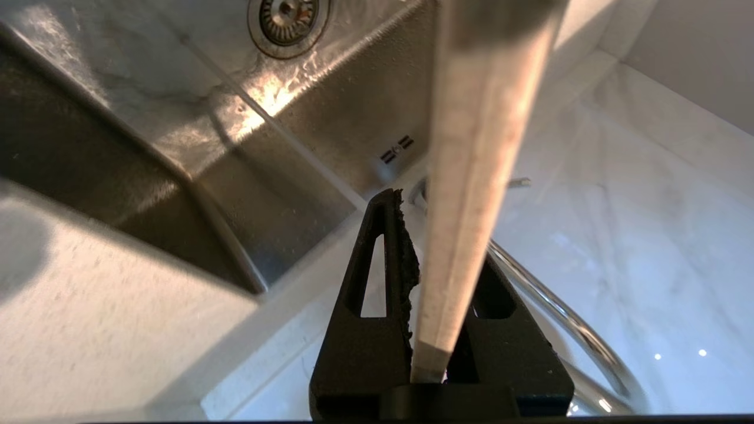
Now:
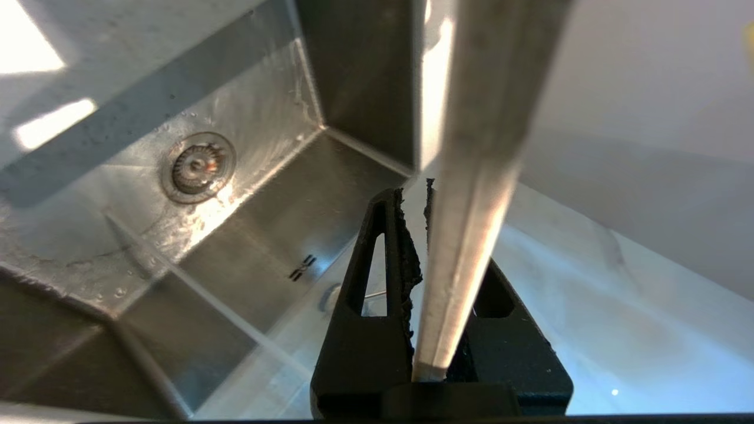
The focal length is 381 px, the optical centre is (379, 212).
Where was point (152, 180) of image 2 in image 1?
[239, 19]
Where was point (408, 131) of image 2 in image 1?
out of view
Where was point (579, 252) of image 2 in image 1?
[734, 179]
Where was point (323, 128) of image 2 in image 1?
out of view
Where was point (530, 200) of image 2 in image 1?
[675, 111]
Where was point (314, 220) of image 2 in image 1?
[413, 99]
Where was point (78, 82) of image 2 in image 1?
out of view
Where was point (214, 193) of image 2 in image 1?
[305, 50]
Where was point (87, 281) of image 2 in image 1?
[165, 128]
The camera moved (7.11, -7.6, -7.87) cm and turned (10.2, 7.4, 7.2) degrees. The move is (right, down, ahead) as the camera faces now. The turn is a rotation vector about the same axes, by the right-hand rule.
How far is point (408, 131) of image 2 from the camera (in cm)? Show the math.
Match in image 1: out of view, so can't triangulate
Depth ≈ 59.8 cm
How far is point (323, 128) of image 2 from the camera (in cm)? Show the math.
Match in image 1: out of view, so can't triangulate
Depth ≈ 71.6 cm
